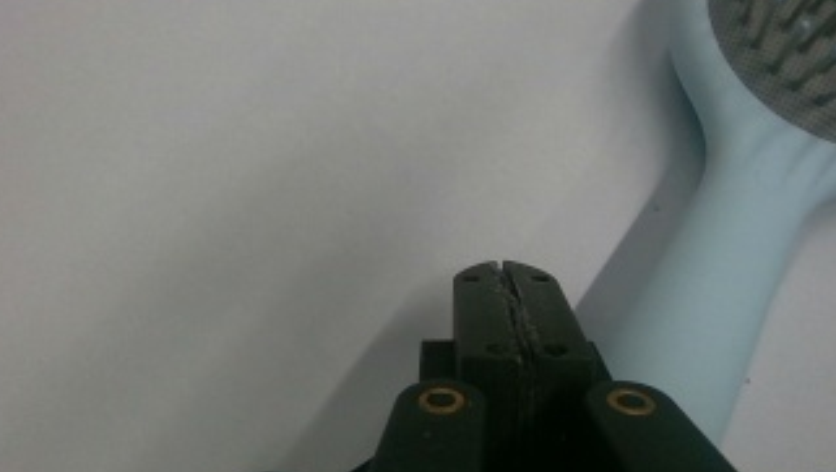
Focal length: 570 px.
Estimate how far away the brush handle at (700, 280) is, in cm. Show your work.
Physical span: about 2.3 cm
Endpoints: (658, 264), (767, 306)
Span in the image = sqrt((767 - 658)^2 + (306 - 264)^2) = 117 px
Depth = focal length * physical span / span in the image = 570 * 2.3 / 117 = 11.2 cm
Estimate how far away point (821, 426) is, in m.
0.114
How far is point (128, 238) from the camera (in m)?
0.127
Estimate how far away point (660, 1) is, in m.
0.146
